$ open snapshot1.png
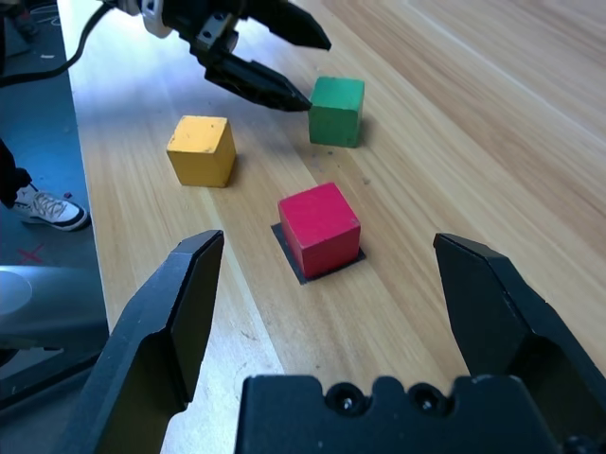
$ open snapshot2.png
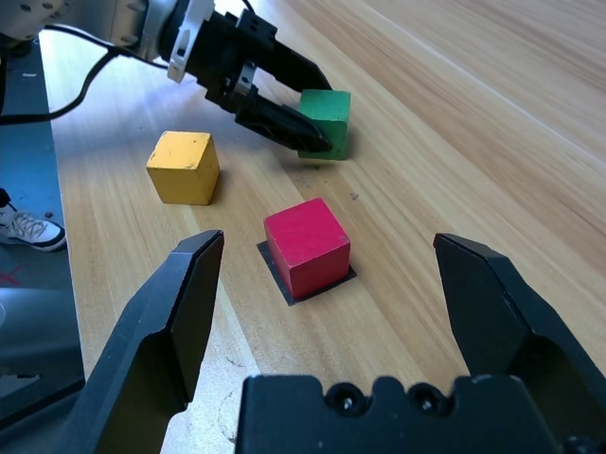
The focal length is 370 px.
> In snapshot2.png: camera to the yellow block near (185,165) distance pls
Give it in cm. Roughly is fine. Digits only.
27
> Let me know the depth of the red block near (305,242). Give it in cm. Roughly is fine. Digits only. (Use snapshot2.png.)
22
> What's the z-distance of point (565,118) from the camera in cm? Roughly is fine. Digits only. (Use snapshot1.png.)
32
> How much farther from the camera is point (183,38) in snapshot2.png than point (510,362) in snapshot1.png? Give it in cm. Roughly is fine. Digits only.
16
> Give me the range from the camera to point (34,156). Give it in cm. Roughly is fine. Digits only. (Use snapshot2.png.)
150
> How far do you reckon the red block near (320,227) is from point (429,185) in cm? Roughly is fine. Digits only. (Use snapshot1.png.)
11
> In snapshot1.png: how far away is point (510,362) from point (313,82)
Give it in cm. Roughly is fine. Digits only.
35
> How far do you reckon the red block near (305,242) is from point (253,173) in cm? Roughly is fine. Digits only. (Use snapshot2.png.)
12
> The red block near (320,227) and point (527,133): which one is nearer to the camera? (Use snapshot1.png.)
red block near (320,227)
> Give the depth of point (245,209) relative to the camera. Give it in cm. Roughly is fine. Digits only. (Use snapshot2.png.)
29
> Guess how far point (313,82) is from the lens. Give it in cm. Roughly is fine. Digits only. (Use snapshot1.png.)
38
